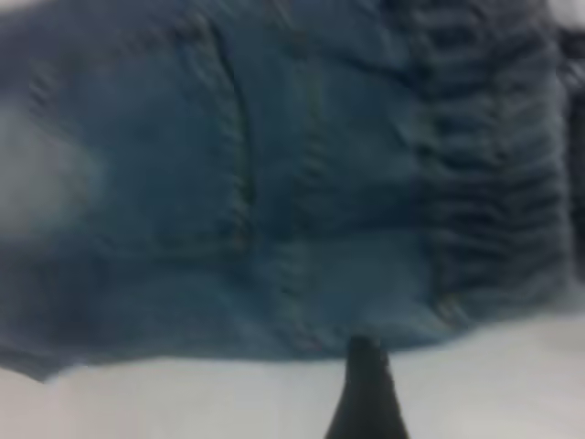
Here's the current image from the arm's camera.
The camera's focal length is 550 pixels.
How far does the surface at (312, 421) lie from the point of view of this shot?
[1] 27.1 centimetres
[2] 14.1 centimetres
1
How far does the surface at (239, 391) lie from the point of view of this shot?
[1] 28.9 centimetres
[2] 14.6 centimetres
1
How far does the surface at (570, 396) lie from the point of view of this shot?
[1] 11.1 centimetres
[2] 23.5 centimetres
2
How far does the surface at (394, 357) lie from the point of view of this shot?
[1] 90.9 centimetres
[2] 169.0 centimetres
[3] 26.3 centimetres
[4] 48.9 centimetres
3
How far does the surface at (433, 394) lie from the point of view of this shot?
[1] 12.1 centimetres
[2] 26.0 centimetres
2
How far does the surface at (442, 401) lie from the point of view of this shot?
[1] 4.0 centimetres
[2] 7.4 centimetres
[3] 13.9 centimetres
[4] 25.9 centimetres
4
